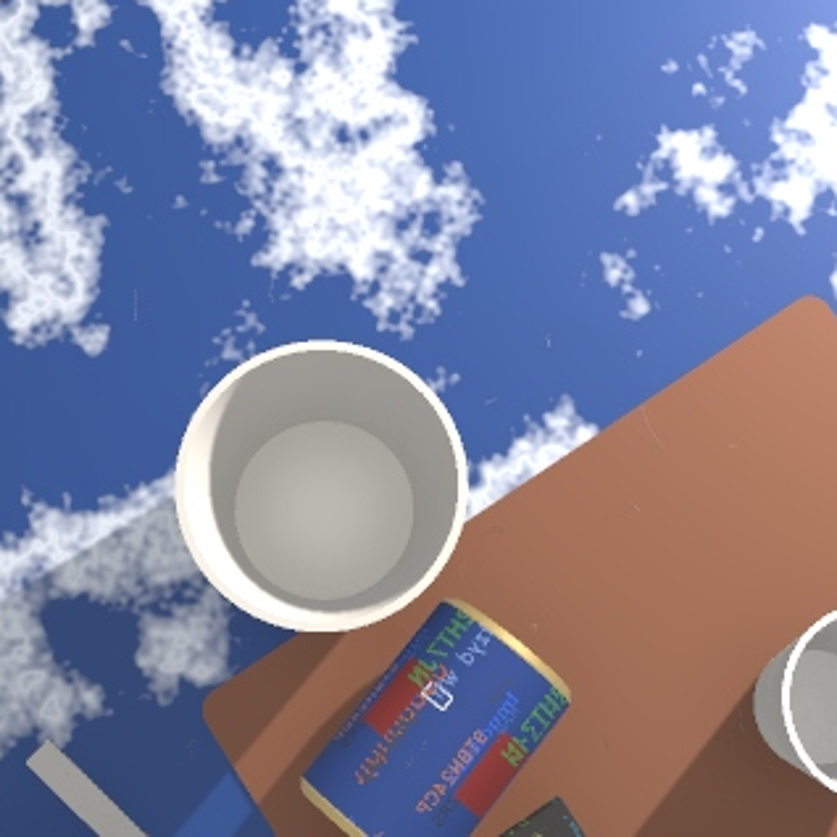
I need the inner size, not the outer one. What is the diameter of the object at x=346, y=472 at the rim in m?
Roughly 0.119m
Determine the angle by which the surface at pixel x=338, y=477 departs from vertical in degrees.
Roughly 90 degrees
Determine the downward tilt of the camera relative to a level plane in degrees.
Roughly 79 degrees
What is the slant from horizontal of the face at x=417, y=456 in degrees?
Roughly 79 degrees
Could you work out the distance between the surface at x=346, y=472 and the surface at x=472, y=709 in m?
Roughly 0.142m
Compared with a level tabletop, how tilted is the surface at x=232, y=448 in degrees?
Roughly 79 degrees
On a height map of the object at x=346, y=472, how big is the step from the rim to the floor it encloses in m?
Roughly 0.086m
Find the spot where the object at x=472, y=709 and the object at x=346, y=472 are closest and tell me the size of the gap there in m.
Roughly 0.017m
